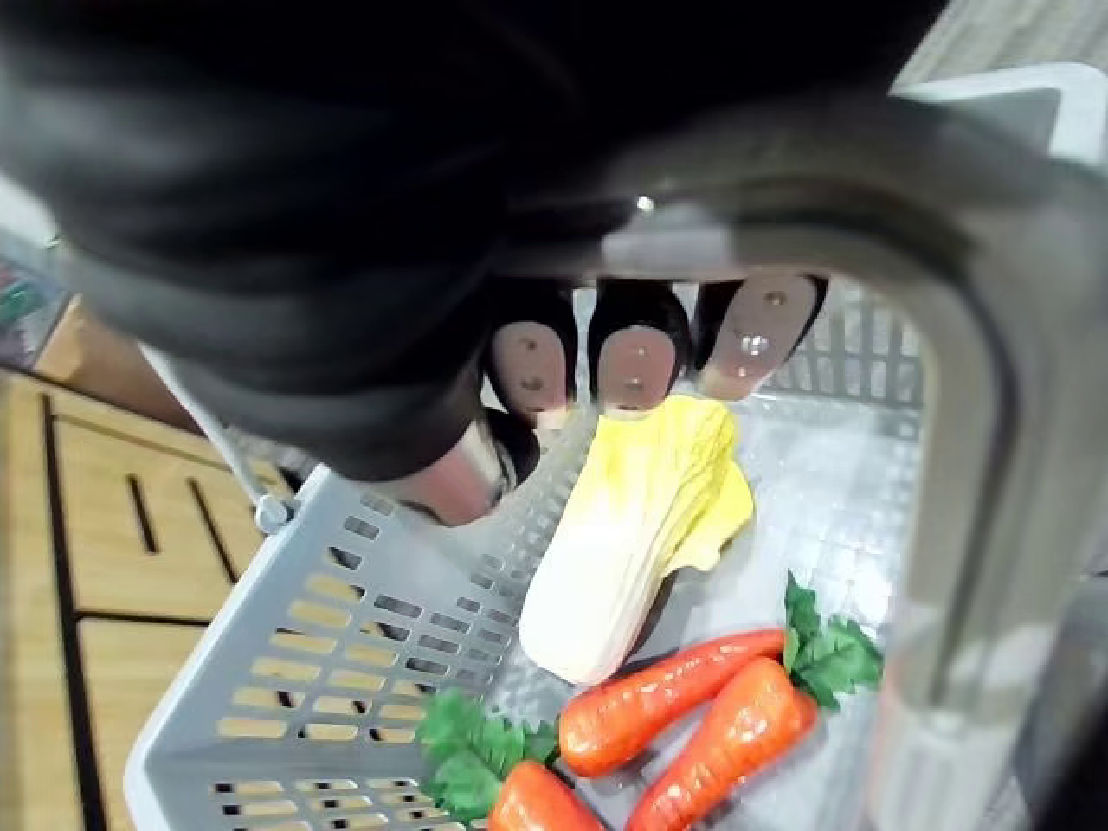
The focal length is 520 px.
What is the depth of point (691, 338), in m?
0.098
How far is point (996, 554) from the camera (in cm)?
6.5
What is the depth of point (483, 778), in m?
0.279
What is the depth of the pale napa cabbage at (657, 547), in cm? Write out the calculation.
Real span ≈ 8.7 cm
Endpoints: (566, 509), (708, 569)
Span in the image = √((708 − 566)² + (569 − 509)²) = 154 px
Distance from the camera = focal length × real span ÷ span in the image = 520 × 8.7 ÷ 154 = 29.4 cm
